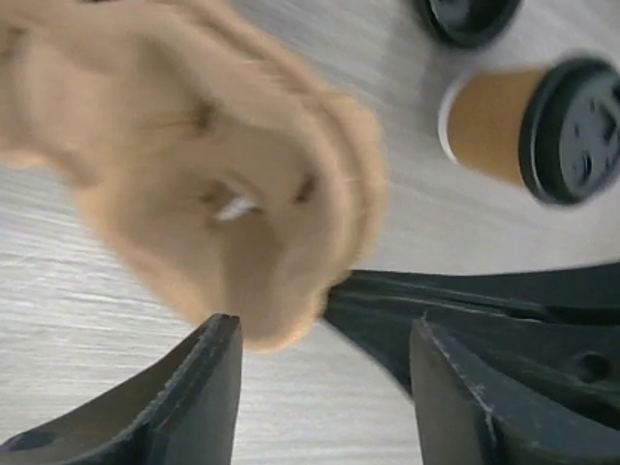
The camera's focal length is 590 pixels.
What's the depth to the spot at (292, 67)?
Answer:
15.7 centimetres.
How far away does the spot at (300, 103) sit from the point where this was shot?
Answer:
Roughly 15.2 centimetres from the viewpoint.
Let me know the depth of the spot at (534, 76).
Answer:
About 32.2 centimetres from the camera.
